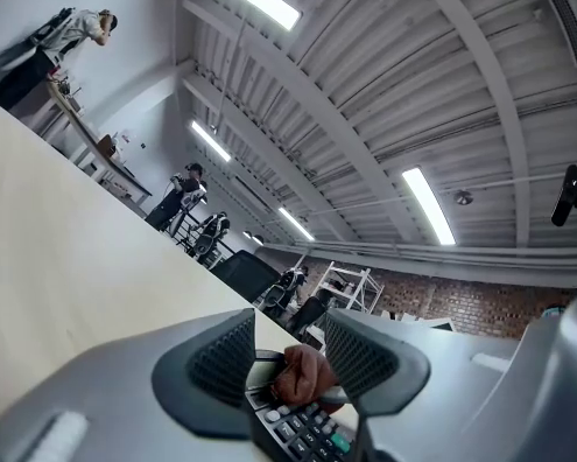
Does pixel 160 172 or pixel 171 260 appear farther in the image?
pixel 160 172

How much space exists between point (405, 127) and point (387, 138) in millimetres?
281

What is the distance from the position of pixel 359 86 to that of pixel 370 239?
333.5 cm

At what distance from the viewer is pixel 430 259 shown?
2529 millimetres

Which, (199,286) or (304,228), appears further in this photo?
(304,228)

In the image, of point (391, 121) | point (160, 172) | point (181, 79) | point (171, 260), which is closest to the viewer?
point (171, 260)

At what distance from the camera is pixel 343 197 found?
351.8cm

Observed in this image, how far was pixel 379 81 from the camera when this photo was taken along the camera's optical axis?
4.619 ft

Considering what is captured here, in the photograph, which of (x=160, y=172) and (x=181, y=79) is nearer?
(x=181, y=79)

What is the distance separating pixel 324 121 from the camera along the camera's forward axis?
6.760 ft

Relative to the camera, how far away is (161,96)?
2505mm

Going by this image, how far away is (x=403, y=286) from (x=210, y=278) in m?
3.376

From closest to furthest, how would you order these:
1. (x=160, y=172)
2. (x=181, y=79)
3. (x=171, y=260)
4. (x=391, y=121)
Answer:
(x=171, y=260) → (x=391, y=121) → (x=181, y=79) → (x=160, y=172)

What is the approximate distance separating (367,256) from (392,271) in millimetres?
750

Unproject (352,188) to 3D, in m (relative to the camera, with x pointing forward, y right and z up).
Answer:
(3.131, 1.205, 0.800)

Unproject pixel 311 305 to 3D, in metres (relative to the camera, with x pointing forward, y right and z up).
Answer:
(2.290, 0.316, -1.015)

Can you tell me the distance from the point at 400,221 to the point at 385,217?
1.490 ft

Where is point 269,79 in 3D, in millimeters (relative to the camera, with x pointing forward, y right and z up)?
(2163, -291, 2304)

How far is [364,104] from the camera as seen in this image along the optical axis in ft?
5.729

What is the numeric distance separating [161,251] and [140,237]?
0.076m

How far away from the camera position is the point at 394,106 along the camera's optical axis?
1545mm

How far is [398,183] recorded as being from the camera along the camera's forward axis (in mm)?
2383

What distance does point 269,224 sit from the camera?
503.1cm
